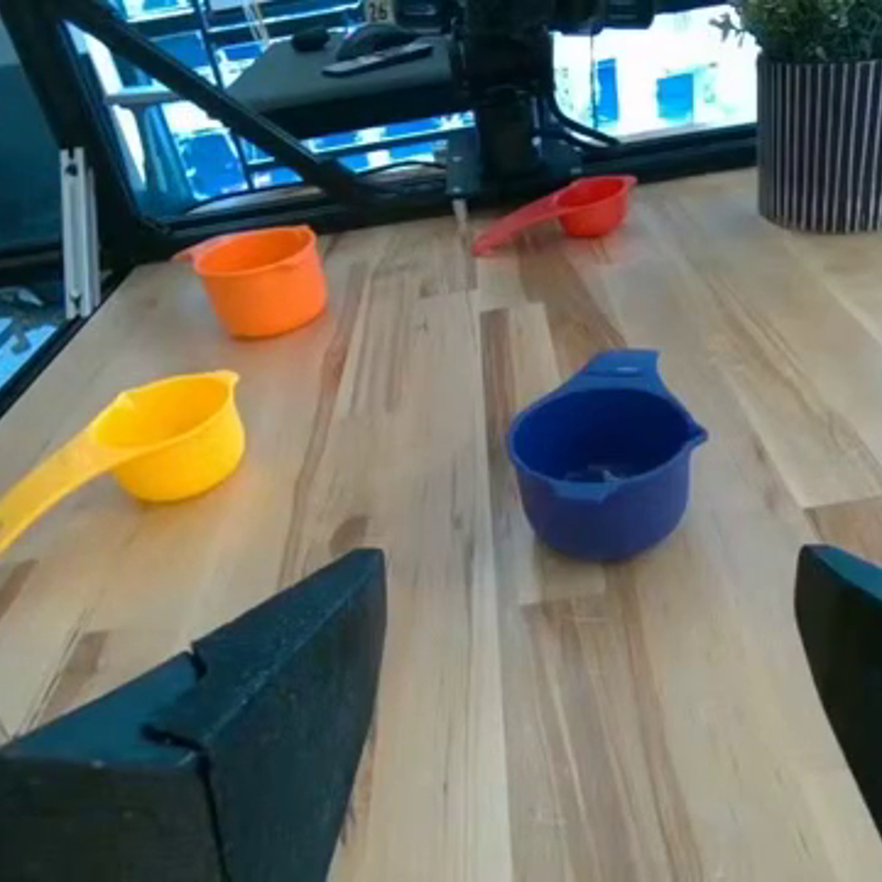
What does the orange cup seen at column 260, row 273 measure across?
8.0 centimetres
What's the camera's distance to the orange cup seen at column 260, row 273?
53.5 centimetres
